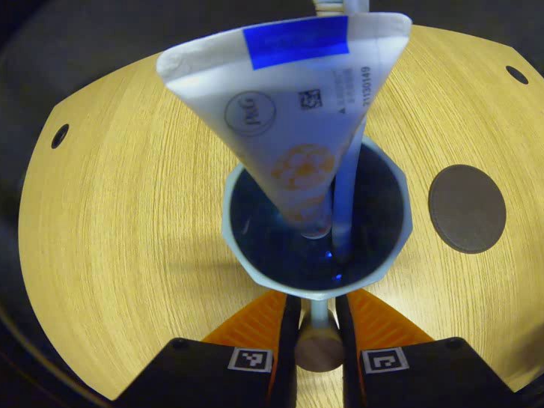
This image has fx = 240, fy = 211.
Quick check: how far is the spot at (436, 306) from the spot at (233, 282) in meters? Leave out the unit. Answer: 0.171
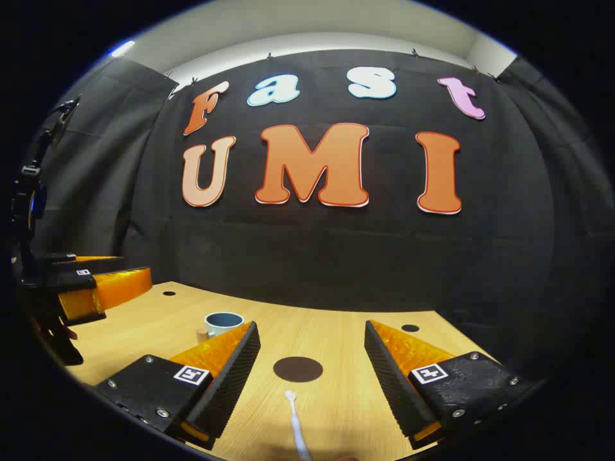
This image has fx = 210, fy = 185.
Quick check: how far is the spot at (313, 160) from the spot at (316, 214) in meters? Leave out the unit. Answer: 0.189
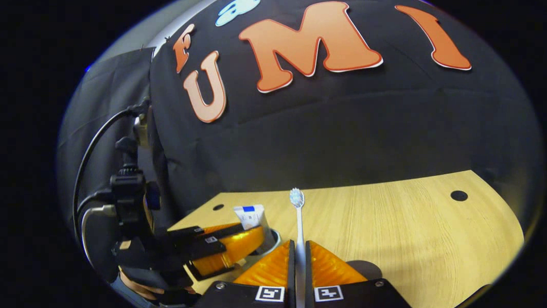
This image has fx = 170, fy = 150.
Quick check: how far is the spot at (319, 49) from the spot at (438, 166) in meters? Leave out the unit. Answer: 0.477
